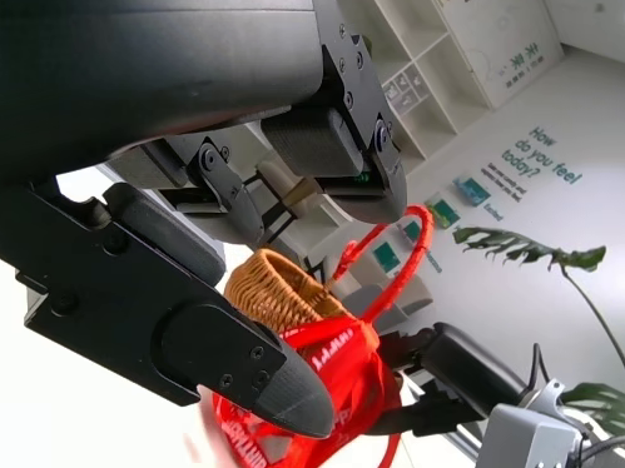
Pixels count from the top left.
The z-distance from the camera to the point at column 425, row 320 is 334 centimeters.
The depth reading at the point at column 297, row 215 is 365 centimeters.
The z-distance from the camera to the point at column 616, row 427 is 140 centimeters.
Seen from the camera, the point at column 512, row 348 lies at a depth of 286 centimeters.
